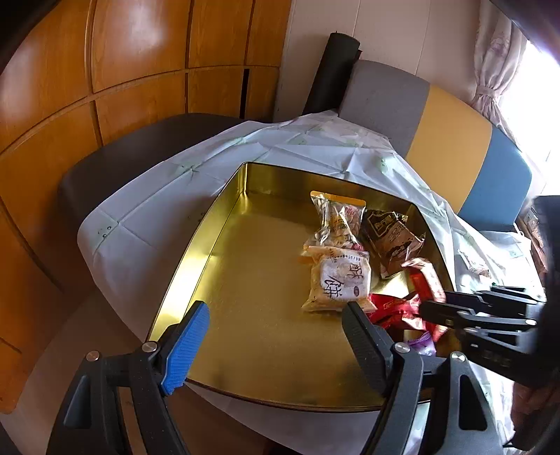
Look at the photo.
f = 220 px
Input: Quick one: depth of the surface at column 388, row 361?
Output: 6 centimetres
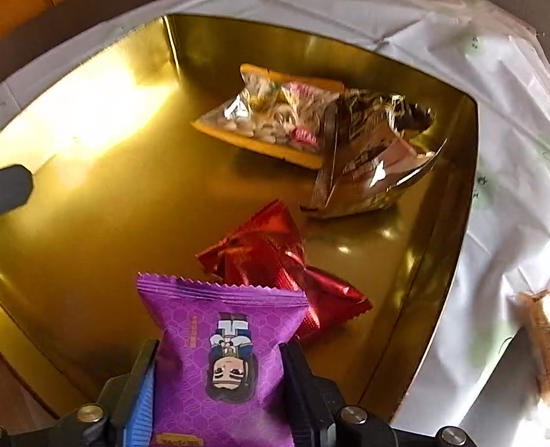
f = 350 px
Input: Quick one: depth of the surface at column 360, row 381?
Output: 15 centimetres
